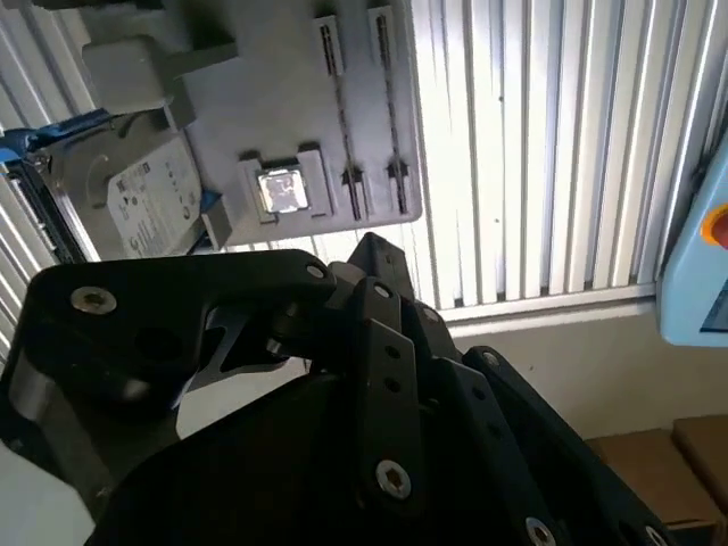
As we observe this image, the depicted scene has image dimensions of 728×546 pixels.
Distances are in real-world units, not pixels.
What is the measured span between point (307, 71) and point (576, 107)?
199 millimetres

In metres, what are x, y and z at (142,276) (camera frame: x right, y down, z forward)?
(-0.040, 0.001, 0.081)

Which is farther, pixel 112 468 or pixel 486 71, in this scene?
pixel 486 71

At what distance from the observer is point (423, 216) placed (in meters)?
0.38

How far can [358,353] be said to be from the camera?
8.8cm

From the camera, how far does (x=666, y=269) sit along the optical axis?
14.91 inches

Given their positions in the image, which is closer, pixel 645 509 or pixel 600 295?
pixel 645 509

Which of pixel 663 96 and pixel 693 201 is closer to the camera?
pixel 663 96

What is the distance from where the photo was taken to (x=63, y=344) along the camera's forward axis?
0.07 metres

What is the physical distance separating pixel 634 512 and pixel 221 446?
7.3 cm

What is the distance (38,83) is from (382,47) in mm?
256

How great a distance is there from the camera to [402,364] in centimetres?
8.9

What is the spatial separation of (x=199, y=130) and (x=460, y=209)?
215 millimetres

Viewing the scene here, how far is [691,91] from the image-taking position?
0.33 meters

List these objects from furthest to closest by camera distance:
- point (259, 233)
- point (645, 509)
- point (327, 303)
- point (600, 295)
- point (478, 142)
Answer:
point (600, 295) > point (259, 233) > point (478, 142) > point (327, 303) > point (645, 509)

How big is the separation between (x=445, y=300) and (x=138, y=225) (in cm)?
26.9

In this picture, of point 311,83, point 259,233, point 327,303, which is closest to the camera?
point 327,303

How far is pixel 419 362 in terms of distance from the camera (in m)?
0.11

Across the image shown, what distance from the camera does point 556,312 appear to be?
429mm

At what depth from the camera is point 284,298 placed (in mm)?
102

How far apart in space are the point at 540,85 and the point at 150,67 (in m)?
0.26

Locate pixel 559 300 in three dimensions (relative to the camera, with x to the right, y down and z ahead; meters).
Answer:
(0.184, 0.027, 0.421)

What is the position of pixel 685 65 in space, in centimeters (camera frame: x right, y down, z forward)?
(22.9, -14.7, 31.7)
